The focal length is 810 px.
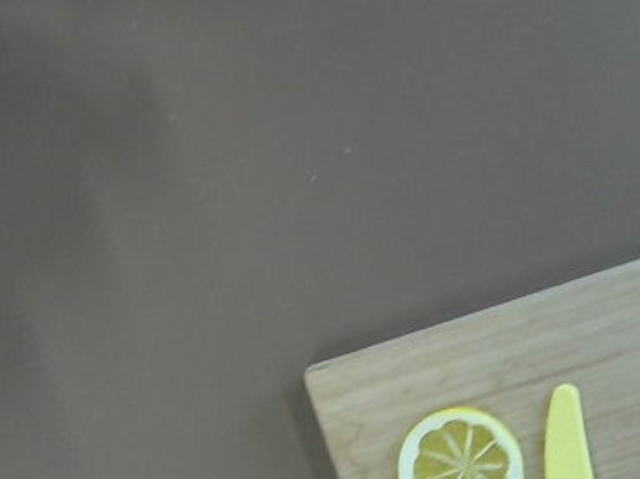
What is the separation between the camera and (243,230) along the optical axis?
0.408 m

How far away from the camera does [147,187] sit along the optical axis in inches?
16.27

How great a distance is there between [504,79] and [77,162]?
220mm

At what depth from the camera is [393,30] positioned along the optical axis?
41.4 centimetres

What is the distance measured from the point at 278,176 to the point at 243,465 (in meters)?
0.145

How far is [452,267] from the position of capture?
15.75 inches

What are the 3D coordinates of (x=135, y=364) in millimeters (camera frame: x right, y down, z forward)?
(-93, 63, 404)

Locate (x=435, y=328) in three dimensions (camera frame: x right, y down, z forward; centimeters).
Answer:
(5.5, 4.3, 38.7)

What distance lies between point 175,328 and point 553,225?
0.194m

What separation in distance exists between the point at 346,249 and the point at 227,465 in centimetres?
12.2

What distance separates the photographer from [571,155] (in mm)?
403

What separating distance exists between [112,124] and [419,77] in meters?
0.158

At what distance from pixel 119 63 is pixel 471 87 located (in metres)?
0.179

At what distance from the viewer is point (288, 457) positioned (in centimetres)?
39.5

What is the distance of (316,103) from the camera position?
0.413 meters

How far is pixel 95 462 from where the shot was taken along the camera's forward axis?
39.9 cm

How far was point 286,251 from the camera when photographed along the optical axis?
1.331ft

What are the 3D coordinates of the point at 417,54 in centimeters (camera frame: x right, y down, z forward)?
(4.9, -9.2, 41.2)
